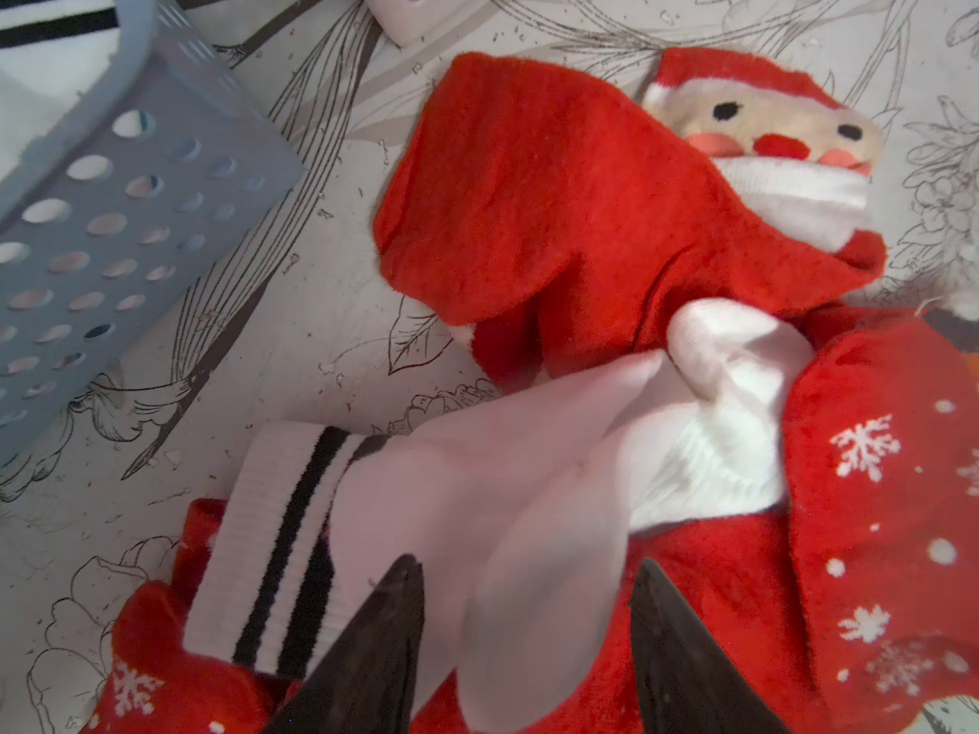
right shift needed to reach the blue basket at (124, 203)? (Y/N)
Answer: N
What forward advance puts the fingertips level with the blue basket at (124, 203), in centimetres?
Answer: In the pointing direction, the distance still to close between the jaws and the blue basket at (124, 203) is 6.1 cm.
